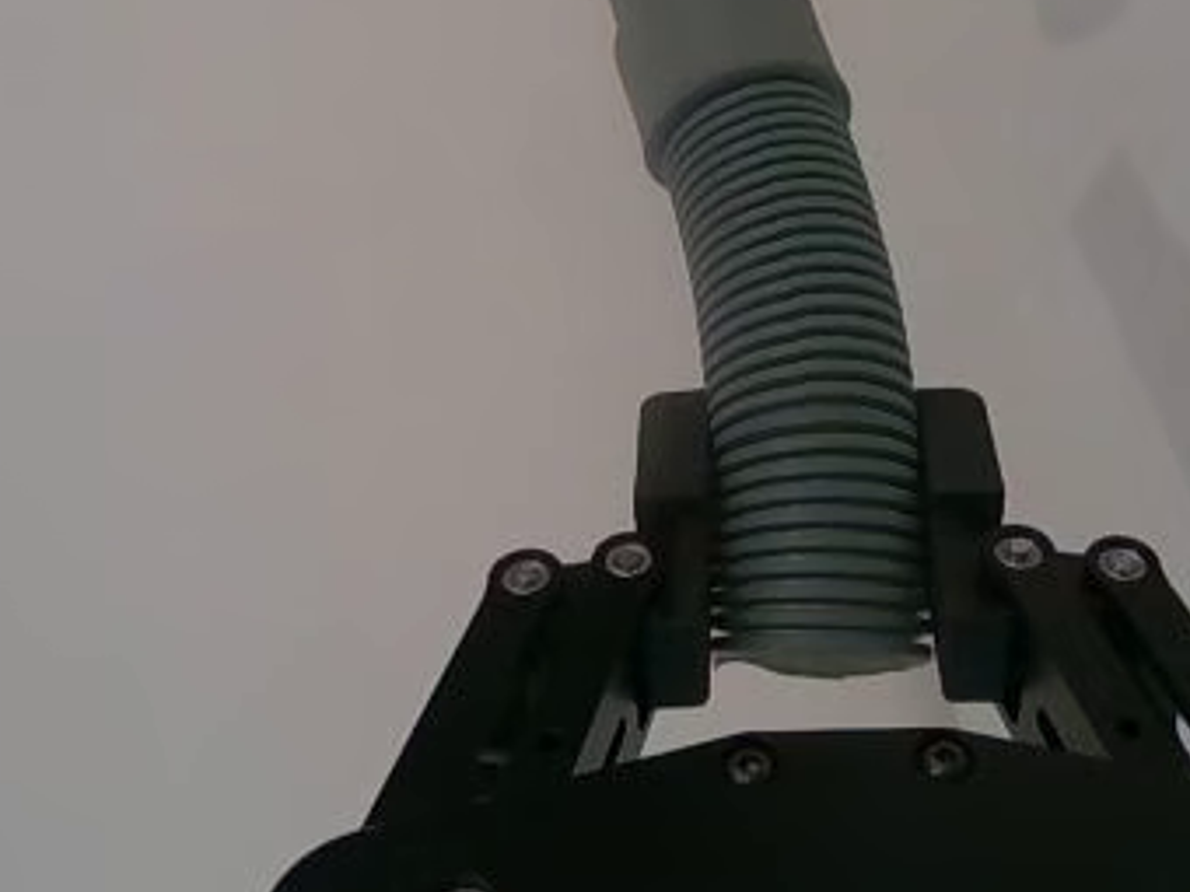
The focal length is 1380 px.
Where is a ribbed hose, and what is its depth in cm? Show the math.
Pixel: (803, 348)
Opposite edges: (763, 81), (836, 674)
Apparent span = √((836 − 763)² + (674 − 81)²) = 597 px
Real span ≈ 7.2 cm
Distance = focal length × real span ÷ apparent span = 1380 × 7.2 ÷ 597 = 16.6 cm
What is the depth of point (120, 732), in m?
0.365
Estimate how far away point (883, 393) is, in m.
0.162
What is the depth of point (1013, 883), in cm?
9.9
